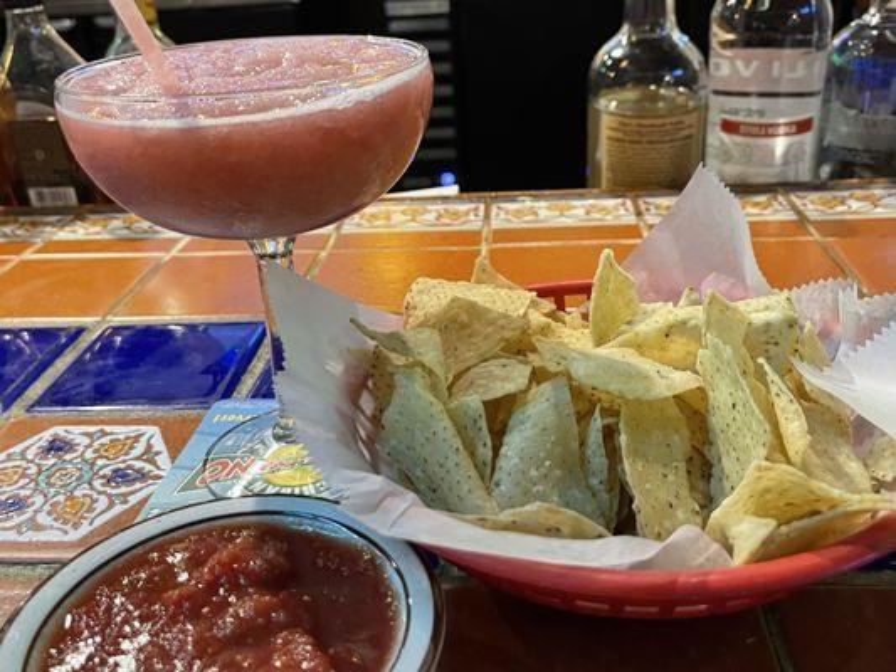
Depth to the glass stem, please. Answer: 51.9 centimetres
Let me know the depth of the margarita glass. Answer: 44.9 centimetres
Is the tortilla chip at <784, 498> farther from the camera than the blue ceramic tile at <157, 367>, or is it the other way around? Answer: The blue ceramic tile
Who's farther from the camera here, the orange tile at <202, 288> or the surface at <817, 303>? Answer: The orange tile at <202, 288>
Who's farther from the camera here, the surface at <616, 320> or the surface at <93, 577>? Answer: The surface at <616, 320>
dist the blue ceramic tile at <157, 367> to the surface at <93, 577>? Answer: 18.9 centimetres
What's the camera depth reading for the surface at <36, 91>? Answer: 73.5 centimetres
